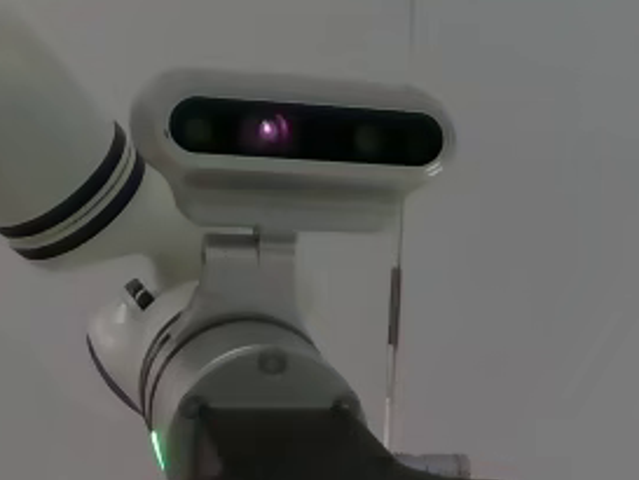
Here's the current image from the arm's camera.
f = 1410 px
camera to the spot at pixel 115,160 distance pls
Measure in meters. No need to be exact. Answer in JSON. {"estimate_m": 0.49}
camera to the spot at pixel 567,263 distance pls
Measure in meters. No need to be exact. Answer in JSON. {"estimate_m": 0.78}
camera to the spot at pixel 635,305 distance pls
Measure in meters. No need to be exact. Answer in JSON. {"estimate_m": 0.79}
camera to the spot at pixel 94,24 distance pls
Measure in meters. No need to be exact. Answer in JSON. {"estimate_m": 0.76}
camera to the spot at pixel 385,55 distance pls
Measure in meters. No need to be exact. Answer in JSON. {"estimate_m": 0.77}
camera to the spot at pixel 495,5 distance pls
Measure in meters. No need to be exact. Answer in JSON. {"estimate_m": 0.77}
